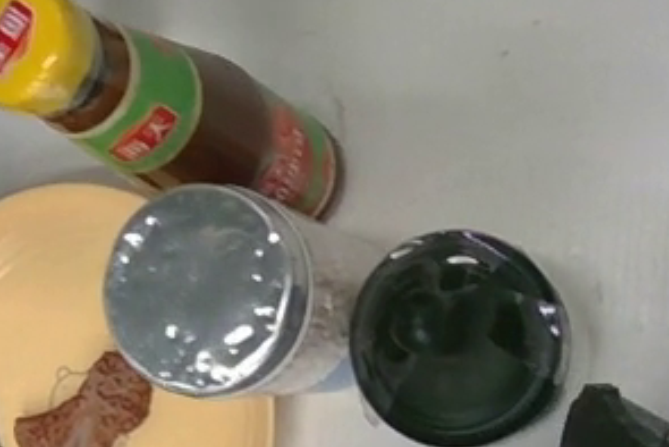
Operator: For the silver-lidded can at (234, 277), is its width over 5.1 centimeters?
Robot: yes
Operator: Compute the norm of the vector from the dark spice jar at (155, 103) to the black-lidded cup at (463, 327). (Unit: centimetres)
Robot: ~10.6 centimeters
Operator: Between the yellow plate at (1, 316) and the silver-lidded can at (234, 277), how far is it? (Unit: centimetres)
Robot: ~23.4 centimeters
